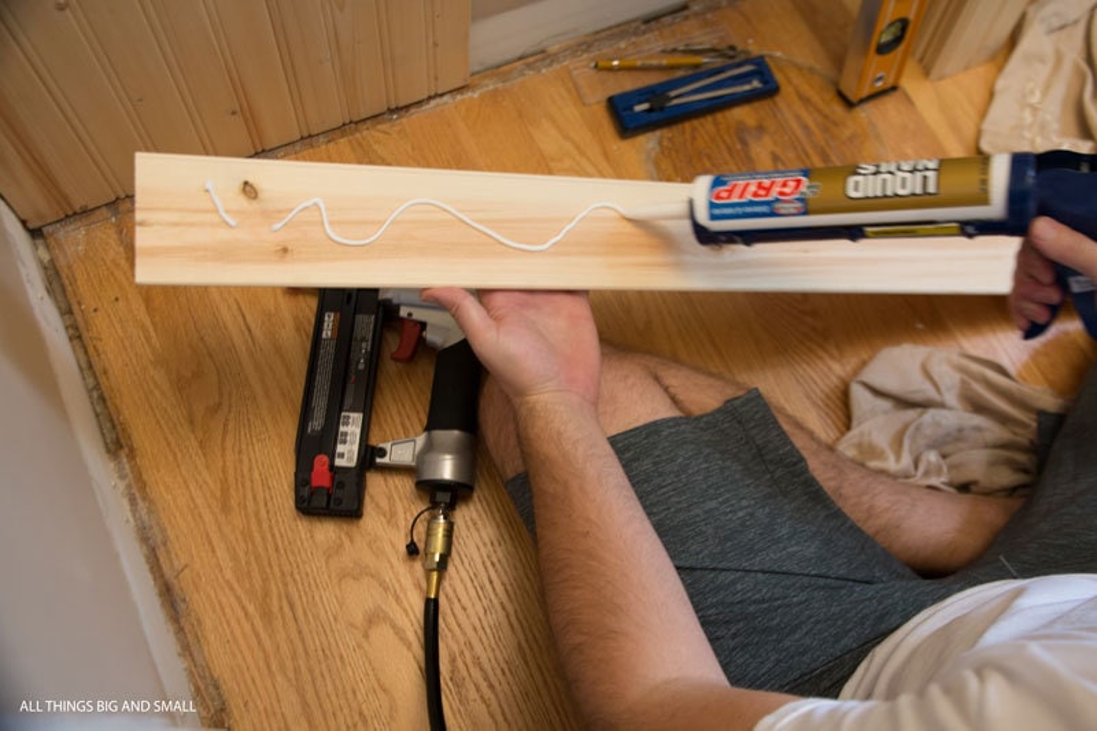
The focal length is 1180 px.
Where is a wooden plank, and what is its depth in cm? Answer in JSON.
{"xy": [479, 257], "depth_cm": 87.2}
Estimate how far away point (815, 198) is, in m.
0.809
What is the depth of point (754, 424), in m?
0.915
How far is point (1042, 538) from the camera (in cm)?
84.6
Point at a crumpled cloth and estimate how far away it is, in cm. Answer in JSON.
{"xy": [946, 420], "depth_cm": 100.7}
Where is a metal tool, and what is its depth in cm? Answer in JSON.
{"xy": [700, 84], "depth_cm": 116.6}
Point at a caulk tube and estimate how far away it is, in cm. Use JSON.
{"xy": [867, 202], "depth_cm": 79.8}
